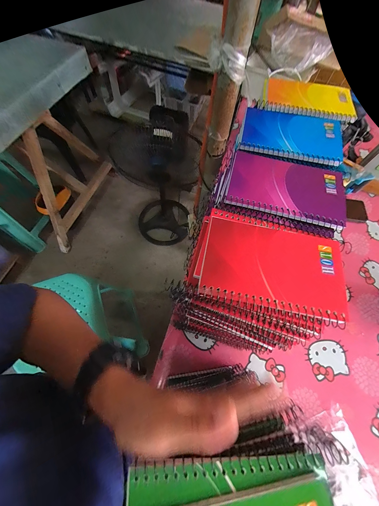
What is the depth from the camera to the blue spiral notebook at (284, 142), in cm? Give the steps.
Opposite edges: (241, 127), (342, 145)
Real size across the view ≈ 14.2 cm
Size in pixels = √((342 - 241)² + (145 - 127)²) = 103 px
Focal length ≈ 190 px
Depth = focal length · real size / size in pixels = 190 · 14.2 / 103 = 26.2 cm
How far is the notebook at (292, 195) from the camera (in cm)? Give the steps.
Opposite edges: (230, 175), (345, 203)
Real size across the view ≈ 13.8 cm
Size in pixels = √((345 - 230)² + (203 - 175)²) = 118 px
Depth = focal length · real size / size in pixels = 190 · 13.8 / 118 = 22.2 cm
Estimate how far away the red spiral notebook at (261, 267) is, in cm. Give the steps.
Opposite edges: (199, 251), (346, 289)
Real size across the view ≈ 14.9 cm
Size in pixels = √((346 - 199)² + (289 - 251)²) = 152 px
Depth = focal length · real size / size in pixels = 190 · 14.9 / 152 = 18.6 cm
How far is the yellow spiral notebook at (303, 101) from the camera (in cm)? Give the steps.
Opposite edges: (263, 92), (354, 105)
Real size across the view ≈ 14.2 cm
Size in pixels = √((354 - 263)² + (105 - 92)²) = 92 px
Depth = focal length · real size / size in pixels = 190 · 14.2 / 92 = 29.3 cm
